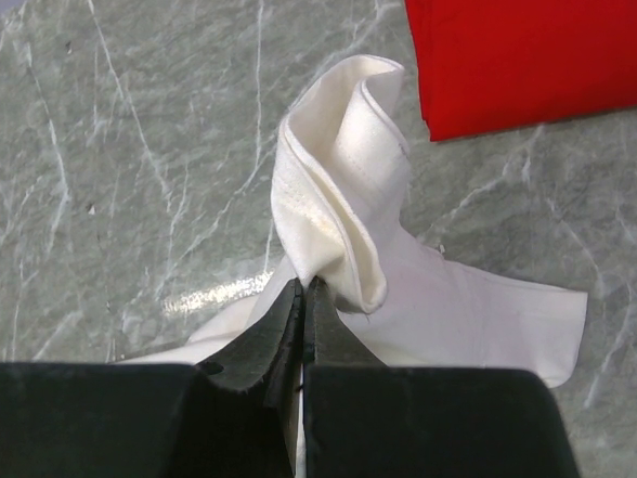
The point at (519, 80) or the point at (54, 296), farther from camera?
(1) the point at (54, 296) (2) the point at (519, 80)
-> (1) the point at (54, 296)
Which is nearer to the camera, would you say: the point at (356, 288) or the point at (421, 105)?
(1) the point at (421, 105) (2) the point at (356, 288)
-> (2) the point at (356, 288)
How far is the point at (147, 91) from me, looking through this camera?
(1) 18 inches (2) 32 inches
-> (1) 18 inches
How much distance separates the camera from the point at (583, 375)?
(1) 12 inches (2) 21 inches
-> (1) 12 inches
How far back from the lens is the point at (494, 359)?
(1) 13 inches (2) 22 inches (3) 7 inches
-> (1) 13 inches
